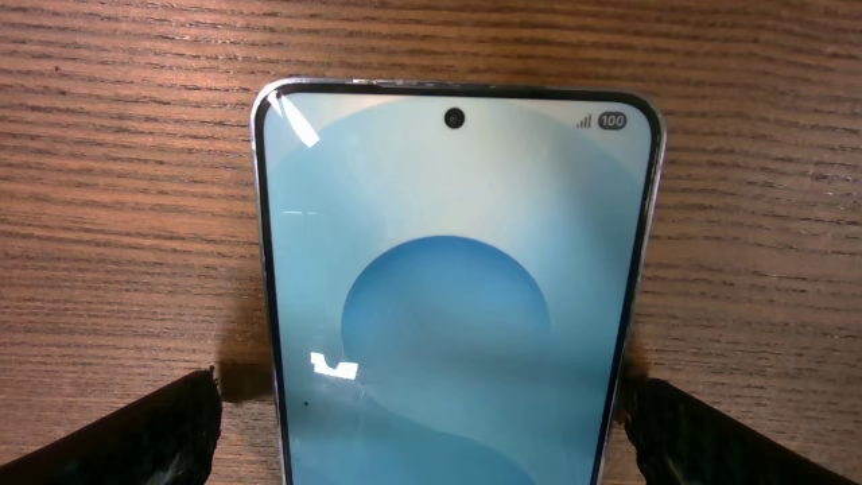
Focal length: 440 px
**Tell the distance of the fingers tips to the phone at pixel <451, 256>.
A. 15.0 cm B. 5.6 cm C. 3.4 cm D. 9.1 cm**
C. 3.4 cm

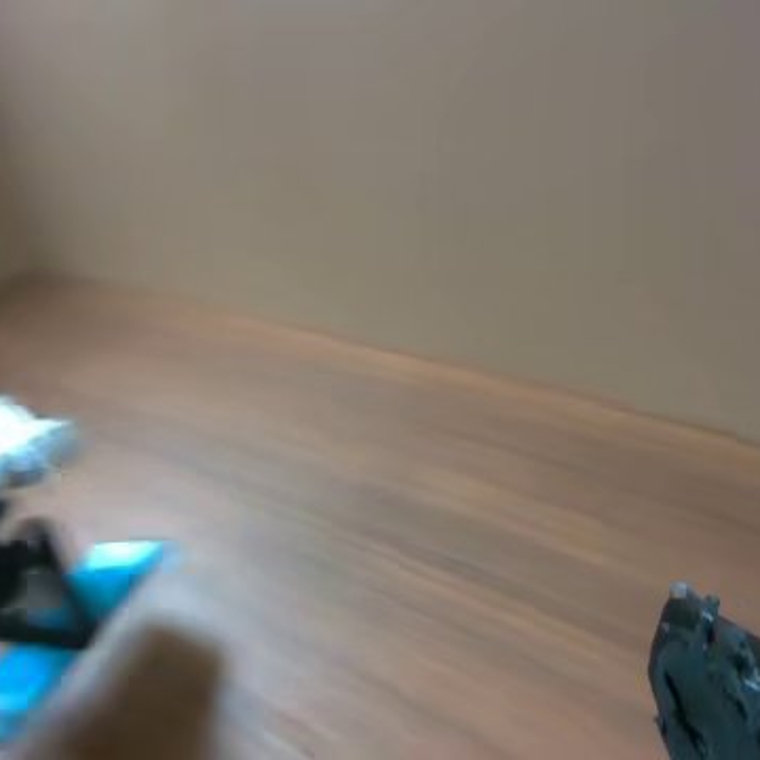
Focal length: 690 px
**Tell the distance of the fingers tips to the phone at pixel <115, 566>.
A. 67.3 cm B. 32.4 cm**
B. 32.4 cm

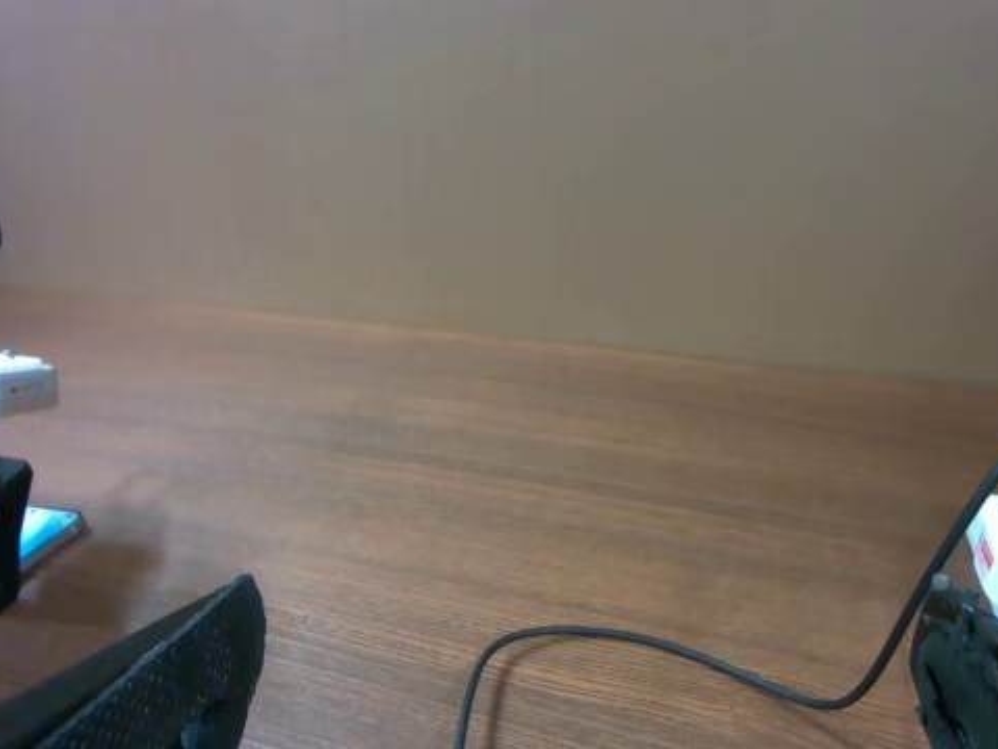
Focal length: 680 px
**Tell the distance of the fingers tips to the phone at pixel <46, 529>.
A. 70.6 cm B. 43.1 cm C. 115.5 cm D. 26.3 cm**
B. 43.1 cm

